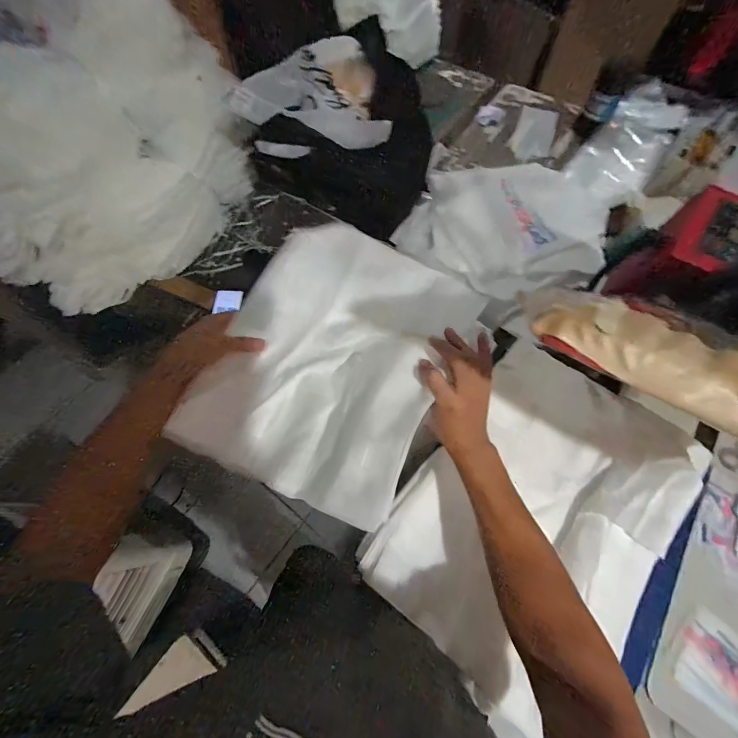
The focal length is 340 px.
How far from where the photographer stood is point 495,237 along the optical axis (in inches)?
31.67

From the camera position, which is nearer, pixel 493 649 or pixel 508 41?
pixel 493 649

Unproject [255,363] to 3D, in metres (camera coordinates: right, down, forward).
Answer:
(-0.163, -0.007, 0.488)

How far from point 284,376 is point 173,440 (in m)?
0.159

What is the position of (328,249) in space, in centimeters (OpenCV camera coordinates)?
(-6.6, -19.5, 55.3)

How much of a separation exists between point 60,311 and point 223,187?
489 millimetres

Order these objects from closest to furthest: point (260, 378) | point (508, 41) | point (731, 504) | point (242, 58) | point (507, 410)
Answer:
point (260, 378)
point (507, 410)
point (731, 504)
point (242, 58)
point (508, 41)

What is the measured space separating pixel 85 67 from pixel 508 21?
1867 millimetres

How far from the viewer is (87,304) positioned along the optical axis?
2.585 ft

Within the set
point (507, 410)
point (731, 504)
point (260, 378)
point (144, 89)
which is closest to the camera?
point (260, 378)

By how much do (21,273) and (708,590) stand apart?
146.8 cm

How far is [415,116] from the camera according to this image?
0.750 m

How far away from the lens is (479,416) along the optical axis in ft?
1.351

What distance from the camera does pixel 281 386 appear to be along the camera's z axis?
466mm

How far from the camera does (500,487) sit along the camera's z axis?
15.69 inches

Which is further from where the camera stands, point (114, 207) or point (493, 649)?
point (114, 207)

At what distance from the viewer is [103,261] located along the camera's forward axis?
75.4cm

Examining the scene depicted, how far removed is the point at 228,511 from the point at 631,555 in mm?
526

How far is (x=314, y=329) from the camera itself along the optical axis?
0.515 meters

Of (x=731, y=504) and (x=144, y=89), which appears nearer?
(x=731, y=504)

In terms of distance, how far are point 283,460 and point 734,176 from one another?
1.358 metres

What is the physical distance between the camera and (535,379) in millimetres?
541

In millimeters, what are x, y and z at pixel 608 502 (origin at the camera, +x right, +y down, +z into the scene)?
(332, 185, 470)
